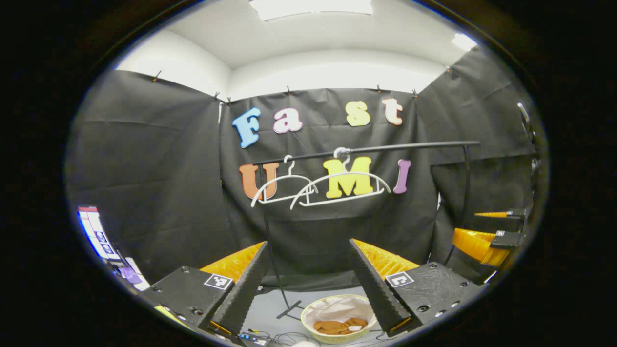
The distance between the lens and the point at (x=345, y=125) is 104.6 centimetres.
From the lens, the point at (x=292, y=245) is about 101.3 centimetres away.
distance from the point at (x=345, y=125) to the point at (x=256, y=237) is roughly 115.6 centimetres
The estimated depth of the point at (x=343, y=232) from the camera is 99.2 centimetres.
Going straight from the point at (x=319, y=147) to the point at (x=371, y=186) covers 46.8 centimetres.
